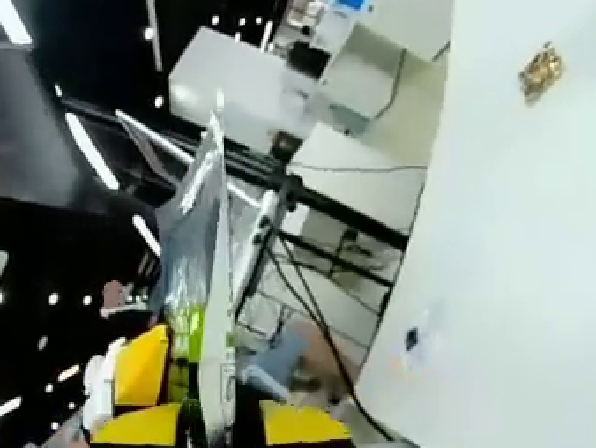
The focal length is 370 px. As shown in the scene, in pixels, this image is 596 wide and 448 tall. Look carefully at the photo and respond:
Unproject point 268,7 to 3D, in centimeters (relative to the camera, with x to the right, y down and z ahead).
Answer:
(-29.9, -339.6, 517.5)

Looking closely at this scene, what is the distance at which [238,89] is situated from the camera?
436.4 centimetres

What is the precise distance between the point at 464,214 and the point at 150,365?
34.9 centimetres

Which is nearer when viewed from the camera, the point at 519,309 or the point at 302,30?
the point at 519,309

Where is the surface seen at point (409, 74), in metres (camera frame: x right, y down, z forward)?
(1.127, -1.416, 3.296)

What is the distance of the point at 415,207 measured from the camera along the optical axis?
2.126 meters

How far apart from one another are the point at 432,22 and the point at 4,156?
2.830m

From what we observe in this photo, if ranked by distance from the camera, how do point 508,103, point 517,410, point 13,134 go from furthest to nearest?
1. point 13,134
2. point 508,103
3. point 517,410

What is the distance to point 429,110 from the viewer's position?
8.309 feet

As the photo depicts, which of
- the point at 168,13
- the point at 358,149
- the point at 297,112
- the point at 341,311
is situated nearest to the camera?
the point at 341,311

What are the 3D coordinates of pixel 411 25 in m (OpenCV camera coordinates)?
(0.949, -1.518, 2.522)

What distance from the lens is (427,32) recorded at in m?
2.525

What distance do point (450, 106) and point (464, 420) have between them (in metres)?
0.435

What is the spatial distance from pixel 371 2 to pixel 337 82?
3.731 feet

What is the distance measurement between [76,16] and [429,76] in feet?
9.462

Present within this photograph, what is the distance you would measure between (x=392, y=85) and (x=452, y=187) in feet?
11.483

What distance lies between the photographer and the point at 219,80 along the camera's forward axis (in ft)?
14.315

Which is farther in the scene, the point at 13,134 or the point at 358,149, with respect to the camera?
the point at 358,149

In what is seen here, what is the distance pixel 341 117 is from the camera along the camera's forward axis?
13.469ft

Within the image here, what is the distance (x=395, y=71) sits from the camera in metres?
3.568

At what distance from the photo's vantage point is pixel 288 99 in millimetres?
4398

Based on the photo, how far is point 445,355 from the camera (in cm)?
30.3

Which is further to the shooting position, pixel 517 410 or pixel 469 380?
pixel 469 380
